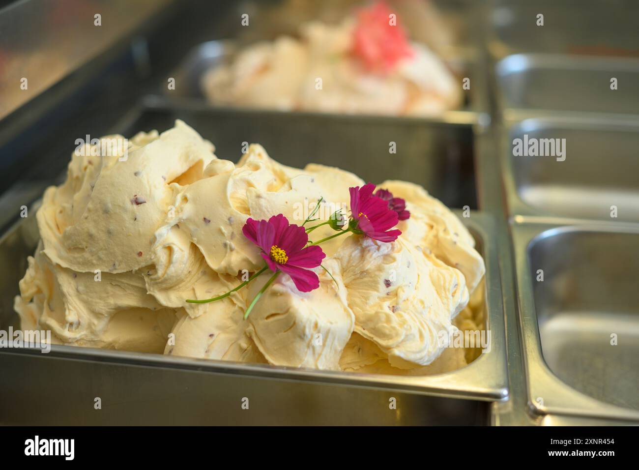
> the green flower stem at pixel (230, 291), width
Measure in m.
In reality, the green flower stem at pixel (230, 291) is 0.002 m wide.
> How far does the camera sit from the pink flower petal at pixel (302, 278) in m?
From where the picture was taken, the pink flower petal at pixel (302, 278) is about 0.562 m away.
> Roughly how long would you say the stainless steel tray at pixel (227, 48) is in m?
The longest visible dimension of the stainless steel tray at pixel (227, 48) is 0.366 m.
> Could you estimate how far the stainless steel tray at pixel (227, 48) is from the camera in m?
The camera is separated from the stainless steel tray at pixel (227, 48) by 1.139 m.
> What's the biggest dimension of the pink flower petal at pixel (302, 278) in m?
The span of the pink flower petal at pixel (302, 278) along its longest direction is 0.027 m.
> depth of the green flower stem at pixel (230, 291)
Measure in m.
In camera coordinates, the green flower stem at pixel (230, 291) has a depth of 0.581 m.
